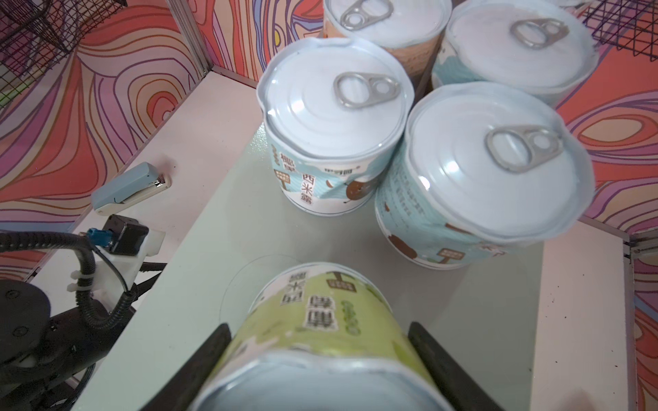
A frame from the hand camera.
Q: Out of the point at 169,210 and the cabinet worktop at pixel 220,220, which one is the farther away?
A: the point at 169,210
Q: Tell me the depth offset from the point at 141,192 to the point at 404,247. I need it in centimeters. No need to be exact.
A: approximately -39 cm
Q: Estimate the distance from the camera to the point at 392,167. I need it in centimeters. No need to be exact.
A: approximately 12 cm
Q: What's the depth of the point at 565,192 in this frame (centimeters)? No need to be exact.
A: approximately 9 cm
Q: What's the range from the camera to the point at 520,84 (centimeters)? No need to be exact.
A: approximately 11 cm
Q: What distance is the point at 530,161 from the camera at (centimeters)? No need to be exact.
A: approximately 10 cm
